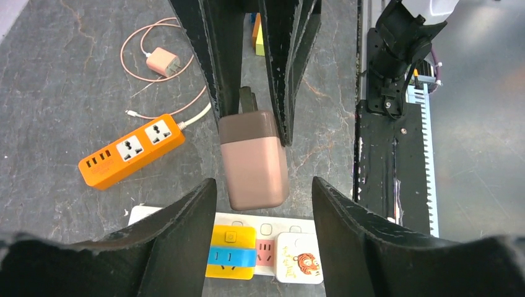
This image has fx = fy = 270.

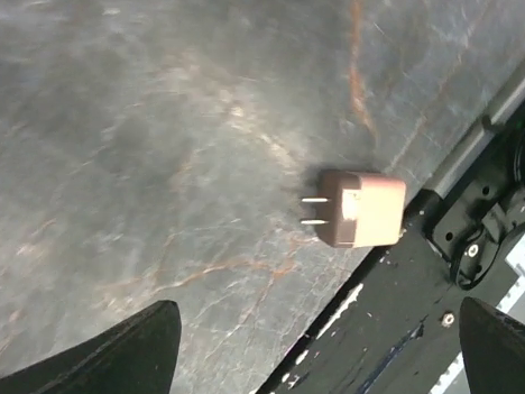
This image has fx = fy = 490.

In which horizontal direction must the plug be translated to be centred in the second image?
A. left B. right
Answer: A
